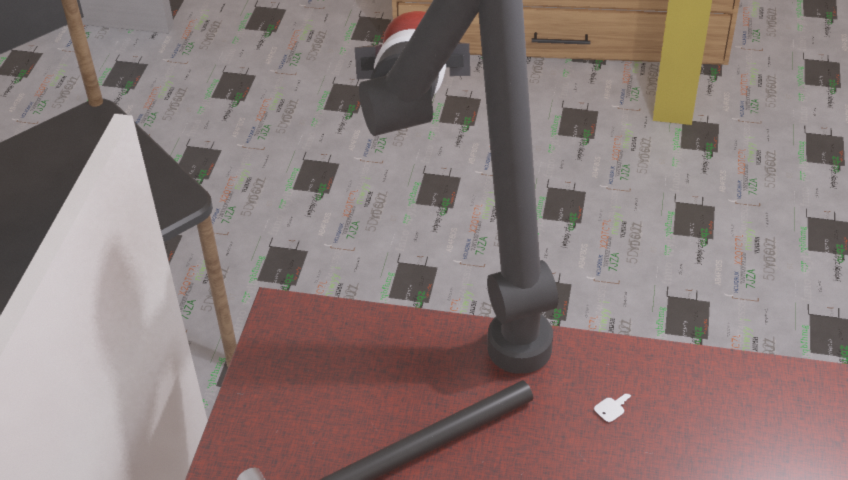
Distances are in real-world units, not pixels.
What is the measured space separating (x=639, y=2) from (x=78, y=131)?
1440 mm

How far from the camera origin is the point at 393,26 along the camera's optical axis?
1503mm

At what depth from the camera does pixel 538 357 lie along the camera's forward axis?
1.389 m

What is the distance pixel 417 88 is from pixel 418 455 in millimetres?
381

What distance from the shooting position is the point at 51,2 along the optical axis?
229.7 centimetres

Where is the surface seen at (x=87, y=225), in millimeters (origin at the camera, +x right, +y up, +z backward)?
(-341, 15, -1283)

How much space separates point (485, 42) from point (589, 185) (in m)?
1.798

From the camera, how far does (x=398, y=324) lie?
1.461m

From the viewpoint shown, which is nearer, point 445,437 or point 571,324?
point 445,437

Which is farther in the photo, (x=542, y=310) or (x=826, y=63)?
(x=826, y=63)

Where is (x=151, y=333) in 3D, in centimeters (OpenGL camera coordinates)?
(-32.3, -11.1, -149.9)

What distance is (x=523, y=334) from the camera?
4.518 ft

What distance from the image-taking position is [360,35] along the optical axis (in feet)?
11.112

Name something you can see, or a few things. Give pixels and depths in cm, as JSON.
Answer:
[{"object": "key", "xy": [611, 408], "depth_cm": 136.5}]

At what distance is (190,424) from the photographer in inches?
66.29

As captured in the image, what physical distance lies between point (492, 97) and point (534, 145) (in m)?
1.855

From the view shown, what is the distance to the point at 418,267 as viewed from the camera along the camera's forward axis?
9.142 ft

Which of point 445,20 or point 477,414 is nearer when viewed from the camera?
point 445,20
